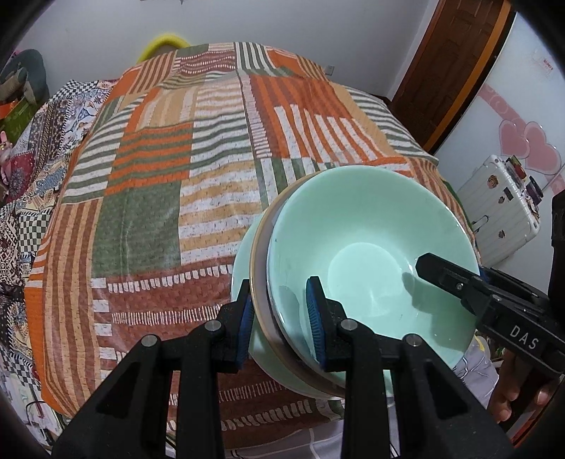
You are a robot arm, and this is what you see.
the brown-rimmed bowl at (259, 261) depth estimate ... 10.8 centimeters.
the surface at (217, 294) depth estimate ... 17.0 centimeters.
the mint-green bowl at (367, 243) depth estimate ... 16.2 centimeters.
